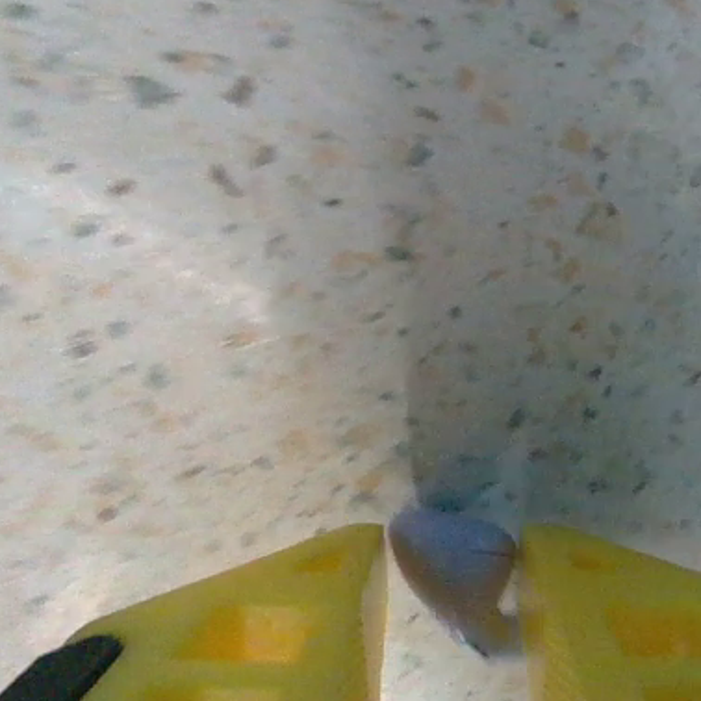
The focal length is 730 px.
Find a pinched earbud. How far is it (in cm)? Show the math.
Position in the image: (457, 564)
Endpoints: (453, 512), (453, 631)
Span in pixels = 631 - 512 = 119 px
True span ≈ 1.5 cm
Depth = focal length × true span / span in pixels = 730 × 1.5 / 119 = 9.2 cm
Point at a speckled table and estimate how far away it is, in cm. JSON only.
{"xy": [624, 115], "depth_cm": 7.5}
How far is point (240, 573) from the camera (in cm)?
7.6
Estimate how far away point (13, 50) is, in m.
0.076
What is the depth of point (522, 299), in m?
0.085
